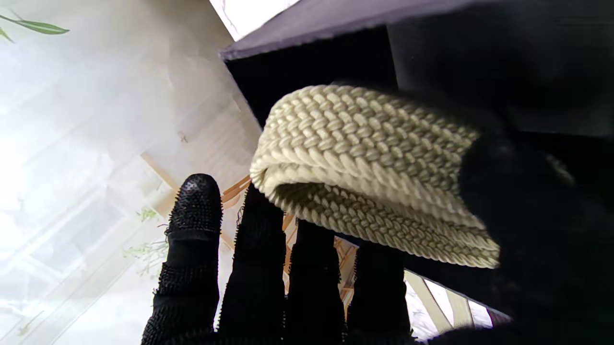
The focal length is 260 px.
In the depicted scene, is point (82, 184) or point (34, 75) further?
point (82, 184)

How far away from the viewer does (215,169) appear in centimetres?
44.5

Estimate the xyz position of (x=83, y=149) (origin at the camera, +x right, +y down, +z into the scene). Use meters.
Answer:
(-0.260, -0.032, 0.311)

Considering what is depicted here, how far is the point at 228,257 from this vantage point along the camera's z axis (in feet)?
1.600

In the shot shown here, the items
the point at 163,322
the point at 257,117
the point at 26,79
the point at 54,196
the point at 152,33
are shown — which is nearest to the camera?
the point at 163,322

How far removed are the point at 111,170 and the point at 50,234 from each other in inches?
3.75

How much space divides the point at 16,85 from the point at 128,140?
11.4 centimetres

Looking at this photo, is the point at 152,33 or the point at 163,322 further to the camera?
the point at 152,33

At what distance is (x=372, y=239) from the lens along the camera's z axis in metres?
0.114

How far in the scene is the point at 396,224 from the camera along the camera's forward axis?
113 mm

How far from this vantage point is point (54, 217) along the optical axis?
0.985ft

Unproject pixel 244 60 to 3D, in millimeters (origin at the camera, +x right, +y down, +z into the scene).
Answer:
(-28, -58, 132)

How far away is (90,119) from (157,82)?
0.097m

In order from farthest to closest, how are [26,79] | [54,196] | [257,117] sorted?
1. [54,196]
2. [26,79]
3. [257,117]

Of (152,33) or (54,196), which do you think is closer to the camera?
(54,196)

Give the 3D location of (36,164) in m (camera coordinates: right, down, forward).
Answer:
(-0.290, -0.012, 0.283)

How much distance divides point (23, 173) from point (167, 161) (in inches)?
5.91

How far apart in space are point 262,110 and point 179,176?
304 millimetres

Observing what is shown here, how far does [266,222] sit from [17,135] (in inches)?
12.97

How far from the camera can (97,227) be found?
33.2 cm

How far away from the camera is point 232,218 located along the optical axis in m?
0.486

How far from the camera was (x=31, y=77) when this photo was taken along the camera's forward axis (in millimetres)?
273

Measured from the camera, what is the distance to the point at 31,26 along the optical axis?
10.64 inches
